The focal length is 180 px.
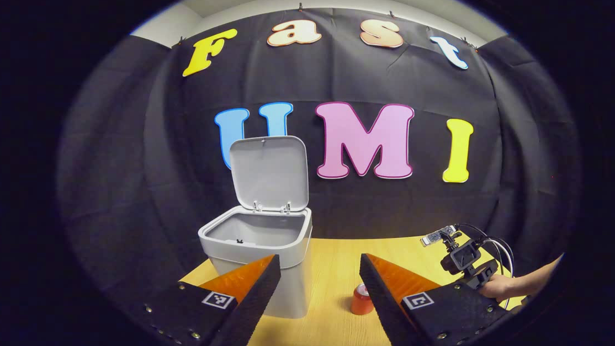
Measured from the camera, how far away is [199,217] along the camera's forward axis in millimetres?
799

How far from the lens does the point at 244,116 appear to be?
636 mm

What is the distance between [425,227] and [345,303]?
515 mm

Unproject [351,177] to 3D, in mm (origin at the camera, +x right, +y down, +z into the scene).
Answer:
(161, 18, 636)

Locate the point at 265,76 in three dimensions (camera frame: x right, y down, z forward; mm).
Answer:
(-175, -445, 604)

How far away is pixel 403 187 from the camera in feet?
1.98

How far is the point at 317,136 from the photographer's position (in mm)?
623

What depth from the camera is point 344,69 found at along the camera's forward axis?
0.55 metres

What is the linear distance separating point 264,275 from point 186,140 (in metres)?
0.88

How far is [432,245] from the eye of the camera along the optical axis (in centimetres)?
54.4

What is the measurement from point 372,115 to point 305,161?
0.35 m

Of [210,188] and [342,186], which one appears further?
[210,188]

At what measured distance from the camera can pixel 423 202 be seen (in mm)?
593

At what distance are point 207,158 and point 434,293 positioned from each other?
33.42 inches

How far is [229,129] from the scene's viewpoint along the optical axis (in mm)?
655

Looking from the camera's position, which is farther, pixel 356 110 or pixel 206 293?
pixel 356 110

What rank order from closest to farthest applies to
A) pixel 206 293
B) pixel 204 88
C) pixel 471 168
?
pixel 206 293 < pixel 471 168 < pixel 204 88
